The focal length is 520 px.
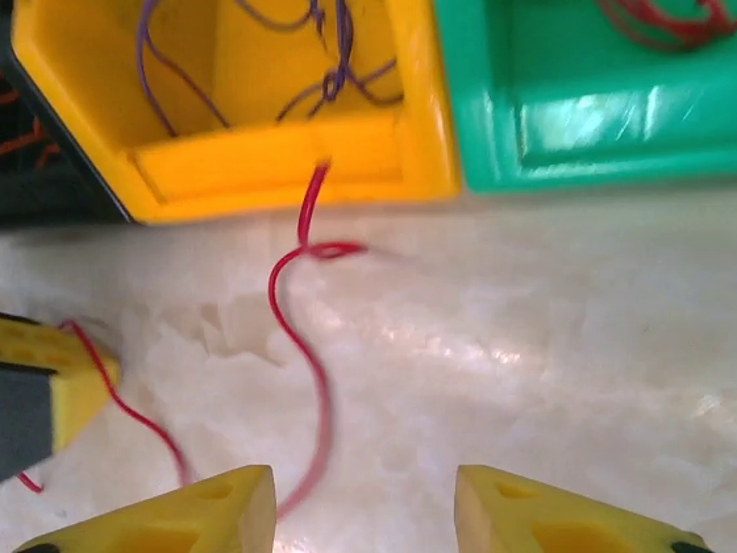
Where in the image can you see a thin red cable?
(273,296)

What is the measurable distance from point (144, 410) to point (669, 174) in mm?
210

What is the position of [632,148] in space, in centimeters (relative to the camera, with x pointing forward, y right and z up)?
(12.9, 6.5, 3.2)

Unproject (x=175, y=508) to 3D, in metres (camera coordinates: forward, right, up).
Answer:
(0.071, -0.027, -0.033)

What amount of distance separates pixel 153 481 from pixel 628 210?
8.19 inches

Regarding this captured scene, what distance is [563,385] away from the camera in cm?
16.0

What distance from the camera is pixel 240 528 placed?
2.68 inches

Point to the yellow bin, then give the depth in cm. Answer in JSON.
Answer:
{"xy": [270, 158], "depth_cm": 15.9}

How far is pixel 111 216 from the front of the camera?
0.193m

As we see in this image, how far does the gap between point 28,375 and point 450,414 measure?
147 millimetres

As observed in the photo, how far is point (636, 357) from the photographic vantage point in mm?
154

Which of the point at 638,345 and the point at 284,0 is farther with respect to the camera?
the point at 284,0

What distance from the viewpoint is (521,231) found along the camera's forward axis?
0.170 metres

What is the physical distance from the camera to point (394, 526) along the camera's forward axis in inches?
6.87

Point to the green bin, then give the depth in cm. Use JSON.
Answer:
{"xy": [599, 119], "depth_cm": 12.7}

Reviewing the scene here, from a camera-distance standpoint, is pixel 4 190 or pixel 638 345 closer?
pixel 638 345

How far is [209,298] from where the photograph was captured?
21.3 cm

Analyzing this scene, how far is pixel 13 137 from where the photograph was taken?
25.2 cm

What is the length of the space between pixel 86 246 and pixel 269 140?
0.137 meters

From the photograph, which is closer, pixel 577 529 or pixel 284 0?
pixel 577 529
